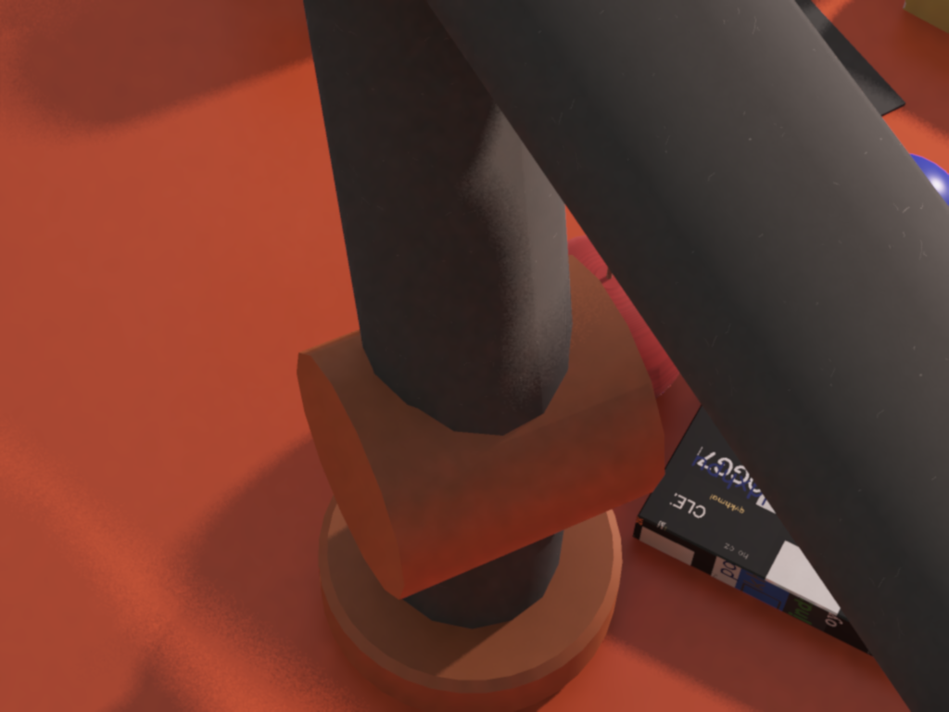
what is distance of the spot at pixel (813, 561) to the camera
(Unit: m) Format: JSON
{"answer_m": 0.454}
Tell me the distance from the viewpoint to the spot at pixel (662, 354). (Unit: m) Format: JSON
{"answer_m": 0.844}
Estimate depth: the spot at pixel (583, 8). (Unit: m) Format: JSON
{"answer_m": 0.456}
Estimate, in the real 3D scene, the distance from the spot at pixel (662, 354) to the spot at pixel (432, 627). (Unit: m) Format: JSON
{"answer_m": 0.159}
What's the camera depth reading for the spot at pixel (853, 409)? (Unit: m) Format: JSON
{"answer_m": 0.427}
